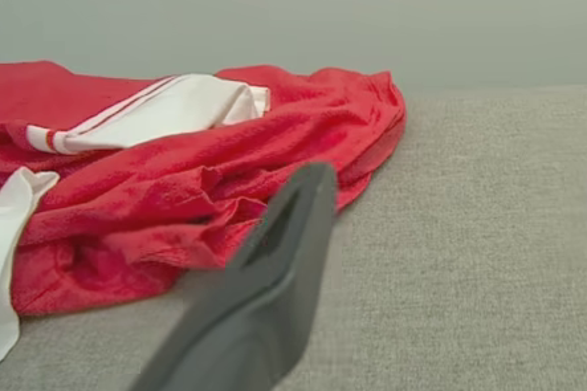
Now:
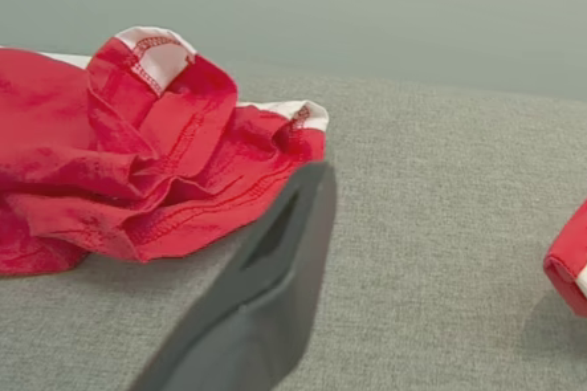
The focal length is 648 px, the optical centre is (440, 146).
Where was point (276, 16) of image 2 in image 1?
[313, 54]
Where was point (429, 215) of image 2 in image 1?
[475, 203]
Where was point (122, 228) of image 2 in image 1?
[201, 240]
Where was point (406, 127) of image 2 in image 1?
[444, 130]
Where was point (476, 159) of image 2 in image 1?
[513, 148]
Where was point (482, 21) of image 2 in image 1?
[508, 25]
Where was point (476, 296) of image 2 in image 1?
[526, 266]
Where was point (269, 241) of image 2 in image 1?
on the gripper
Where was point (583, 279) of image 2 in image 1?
out of view
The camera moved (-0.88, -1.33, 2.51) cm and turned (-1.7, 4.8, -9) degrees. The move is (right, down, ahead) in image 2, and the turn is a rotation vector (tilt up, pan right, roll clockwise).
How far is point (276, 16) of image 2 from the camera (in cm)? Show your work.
In image 1: (313, 54)
Lens distortion: small
With the camera's turn undone = (313, 54) rotated by (1.7, -4.8, 9) degrees = (273, 9)
Parallax in y = 9 - 16 = -7 px, too small to triangulate
Estimated depth ≈ 71.2 cm
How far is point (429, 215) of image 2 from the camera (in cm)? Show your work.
In image 1: (475, 203)
Lens distortion: small
With the camera's turn undone = (475, 203) rotated by (1.7, -4.8, 9) degrees = (413, 184)
Parallax in y = 184 - 215 = -31 px
Pixels from centre = 184 - 146 = 38 px
Depth = (focal length × move down - pixels from centre × move ahead) / parallax = (648 × (-1.33) - 38 × 2.51) / (-31) = (-861.84 - 95.38) / (-31) = -957.22 / (-31) = 30.9 cm
